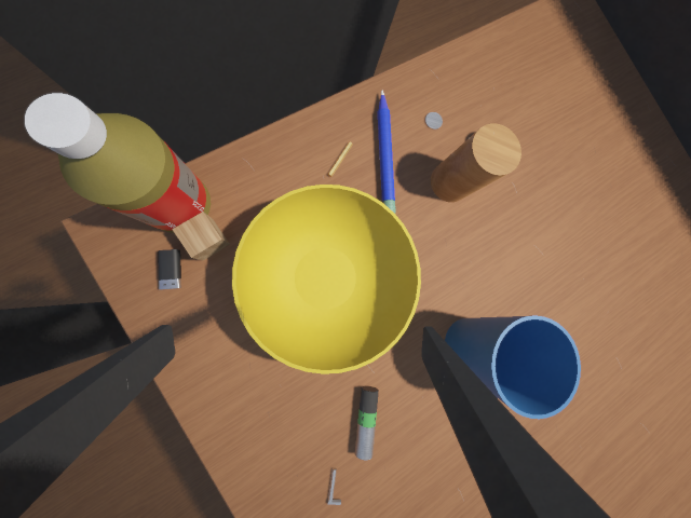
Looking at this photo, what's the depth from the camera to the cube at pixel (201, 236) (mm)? 266mm.
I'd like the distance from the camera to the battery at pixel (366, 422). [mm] 286mm.
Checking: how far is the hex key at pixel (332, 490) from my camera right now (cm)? 28.7cm.
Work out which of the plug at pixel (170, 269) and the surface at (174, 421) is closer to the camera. The plug at pixel (170, 269).
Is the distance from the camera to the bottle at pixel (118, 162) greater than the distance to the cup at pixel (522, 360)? No.
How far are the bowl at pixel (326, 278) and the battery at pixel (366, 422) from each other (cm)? 14.9cm.
